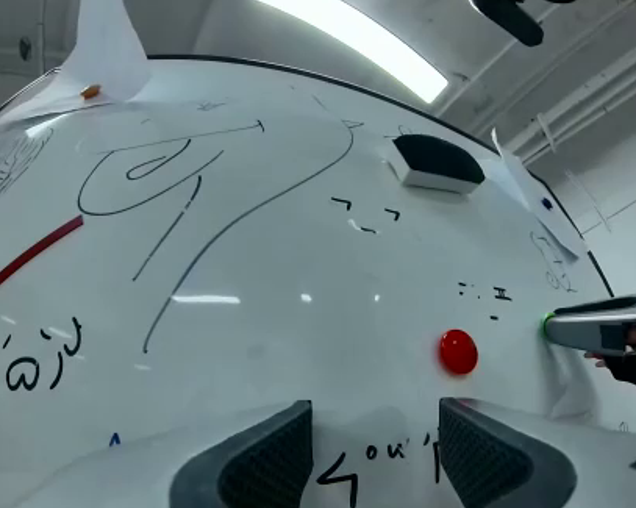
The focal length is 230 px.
Of the point at (x=247, y=493) and the red magnet at (x=457, y=350), the one with the larger depth is the red magnet at (x=457, y=350).
The estimated depth of the point at (x=549, y=111) from the camera is 110.7 centimeters.
Between the point at (x=361, y=238) and the point at (x=253, y=404), the one more in the foreground is the point at (x=253, y=404).
From where the picture was taken, the point at (x=419, y=138) is about 22.2 centimeters away.
Of the point at (x=421, y=299) and the point at (x=583, y=177), the one farther from the camera is the point at (x=583, y=177).
The vector from the point at (x=253, y=404) to the red magnet at (x=457, y=350) has a length of 12.0 centimeters.
The straight-line distance between the point at (x=421, y=299) and the point at (x=583, y=177) is 237.7 centimeters.
